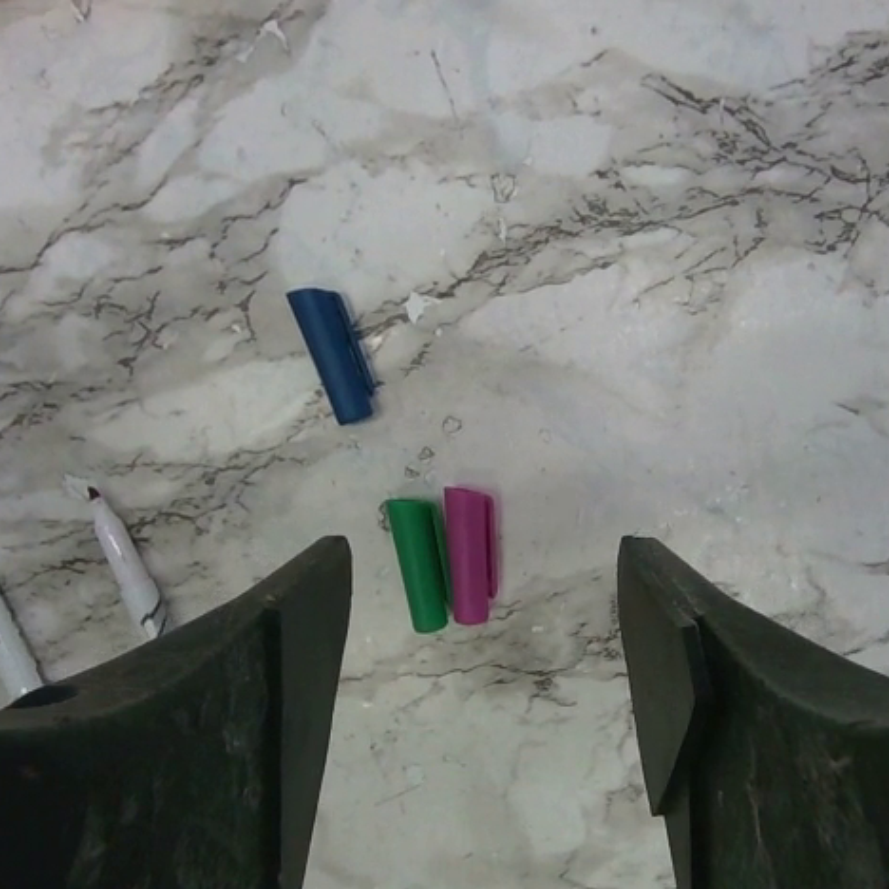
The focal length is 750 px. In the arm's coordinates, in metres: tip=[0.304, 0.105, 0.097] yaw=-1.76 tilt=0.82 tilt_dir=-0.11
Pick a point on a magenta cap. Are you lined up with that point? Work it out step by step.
Magenta cap: at (466, 508)
Spot straight below the gripper: (512, 503)
Gap right in the picture ≈ -0.013 m
Gap up in the picture ≈ 0.000 m
Picture right, in the arm's axes = (cos(yaw), sin(yaw)) = (cos(-1.76), sin(-1.76)) = (-0.188, -0.982)
Picture up, in the arm's axes = (-sin(yaw), cos(yaw)) = (0.982, -0.188)
Move = gap right · picture right + gap up · picture up = -0.013 · (-0.188, -0.982) + 0.000 · (0.982, -0.188) = (0.002, 0.013) m
New position = tip + move = (0.304, 0.105) + (0.002, 0.013) = (0.306, 0.118) m
Distance to move = √(0.002² + 0.013²) = 0.013 m
Lined up (within 0.02 m)? 0.013 < 0.02, so yes
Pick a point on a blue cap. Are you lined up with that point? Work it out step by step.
Blue cap: at (321, 318)
Spot straight below the gripper: (512, 503)
Gap right in the picture ≈ -0.055 m
Gap up in the picture ≈ 0.055 m
Picture right, in the arm's axes = (cos(yaw), sin(yaw)) = (cos(-1.76), sin(-1.76)) = (-0.188, -0.982)
Picture up, in the arm's axes = (-sin(yaw), cos(yaw)) = (0.982, -0.188)
Move = gap right · picture right + gap up · picture up = -0.055 · (-0.188, -0.982) + 0.055 · (0.982, -0.188) = (0.064, 0.044) m
New position = tip + move = (0.304, 0.105) + (0.064, 0.044) = (0.368, 0.149) m
Distance to move = √(0.064² + 0.044²) = 0.078 m
Lined up (within 0.02 m)? 0.078 ≥ 0.02, so no
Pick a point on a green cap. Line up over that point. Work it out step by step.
Green cap: at (415, 521)
Spot straight below the gripper: (512, 503)
Gap right in the picture ≈ -0.029 m
Gap up in the picture ≈ -0.004 m
Picture right, in the arm's axes = (cos(yaw), sin(yaw)) = (cos(-1.76), sin(-1.76)) = (-0.188, -0.982)
Picture up, in the arm's axes = (-sin(yaw), cos(yaw)) = (0.982, -0.188)
Move = gap right · picture right + gap up · picture up = -0.029 · (-0.188, -0.982) + (-0.004) · (0.982, -0.188) = (0.002, 0.029) m
New position = tip + move = (0.304, 0.105) + (0.002, 0.029) = (0.306, 0.134) m
Distance to move = √(0.002² + 0.029²) = 0.029 m
Lined up to begin with (within 0.02 m)? 0.029 ≥ 0.02, so no
